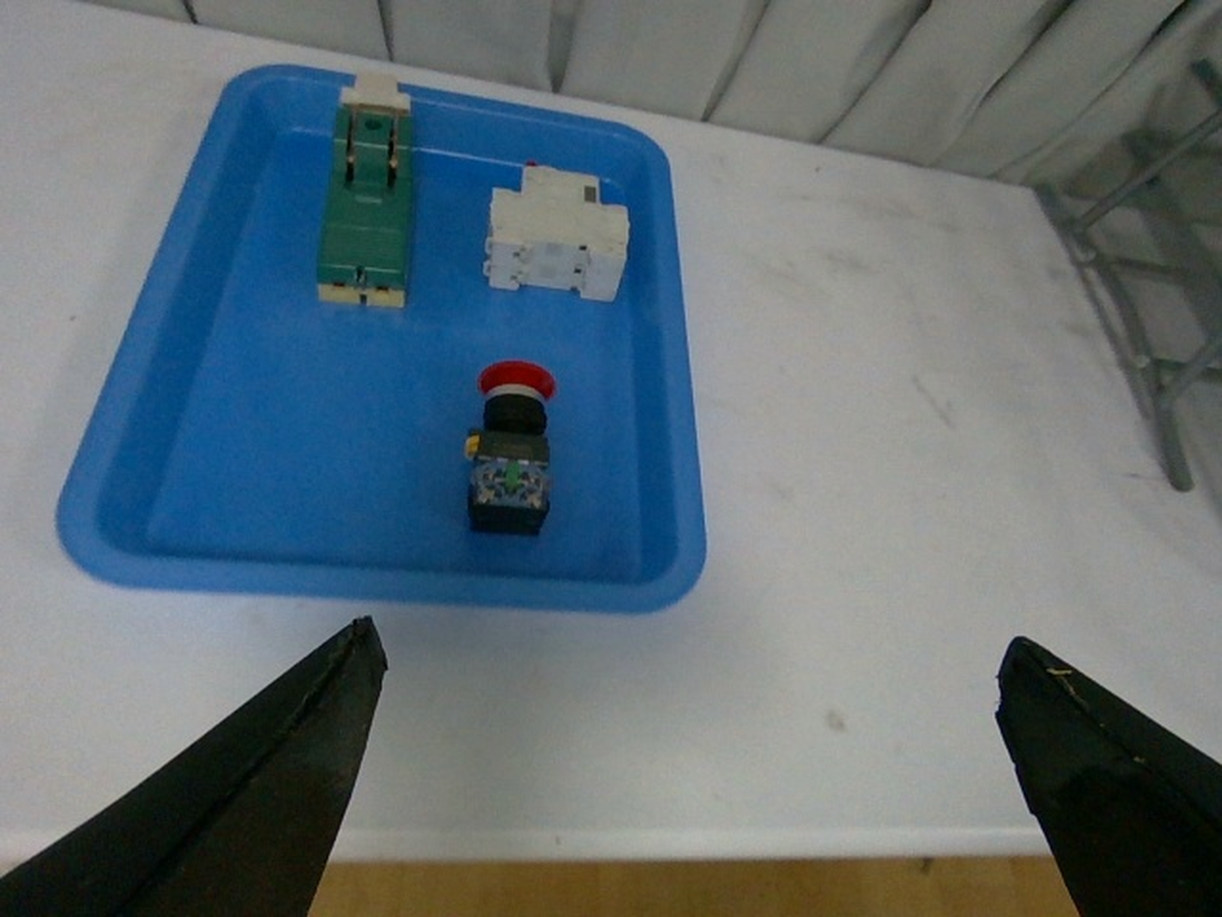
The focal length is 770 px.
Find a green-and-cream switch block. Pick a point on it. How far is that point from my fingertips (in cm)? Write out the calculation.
Where the fingertips would meet: at (676, 630), depth ≈ 10.2 cm
Green-and-cream switch block: at (367, 201), depth ≈ 39.9 cm
Ahead = object depth − fingertip depth = 39.9 − 10.2 = 29.7 cm
Right of the fingertips ≈ -13.6 cm
Down from the fingertips ≈ -16.2 cm
Straight-line distance = √(ahead² + right² + down²) = √(29.7² + (-13.6)² + (-16.2)²) = 36.5 cm
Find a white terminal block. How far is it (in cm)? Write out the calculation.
Position in the image: (556, 237)
Edges: (489, 224), (628, 239)
Size in the image = √((628 − 489)² + (239 − 224)²) = 140 px
Physical size ≈ 7.5 cm
Distance = focal length × physical size ÷ size in the image = 770 × 7.5 ÷ 140 = 41.2 cm
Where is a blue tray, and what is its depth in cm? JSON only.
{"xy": [231, 461], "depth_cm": 34.6}
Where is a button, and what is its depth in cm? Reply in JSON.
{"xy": [512, 449], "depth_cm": 34.3}
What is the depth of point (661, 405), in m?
0.384
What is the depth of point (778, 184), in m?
0.539
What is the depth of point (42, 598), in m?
0.300
